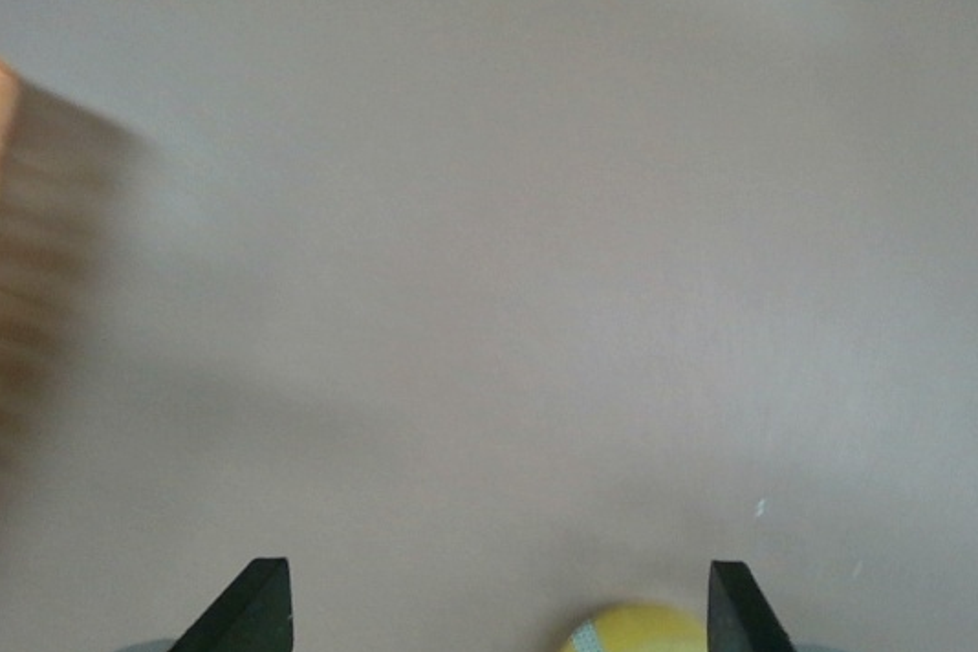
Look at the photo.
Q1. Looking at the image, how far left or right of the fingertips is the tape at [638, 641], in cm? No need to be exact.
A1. 6 cm to the right.

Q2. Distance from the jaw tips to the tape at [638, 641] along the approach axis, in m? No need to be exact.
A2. 0.18 m.

